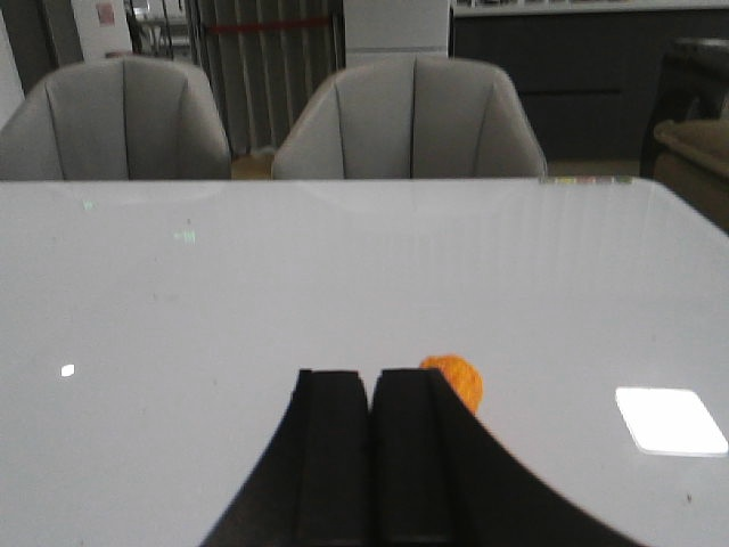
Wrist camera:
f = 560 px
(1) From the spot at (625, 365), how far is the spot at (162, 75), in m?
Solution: 1.071 meters
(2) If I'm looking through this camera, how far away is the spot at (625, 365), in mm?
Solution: 443 millimeters
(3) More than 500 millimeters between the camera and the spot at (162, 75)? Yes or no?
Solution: yes
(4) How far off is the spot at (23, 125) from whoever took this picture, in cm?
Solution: 113.2 centimeters
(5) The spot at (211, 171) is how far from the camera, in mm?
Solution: 1106 millimeters
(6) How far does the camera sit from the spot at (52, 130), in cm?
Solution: 116.9 centimeters
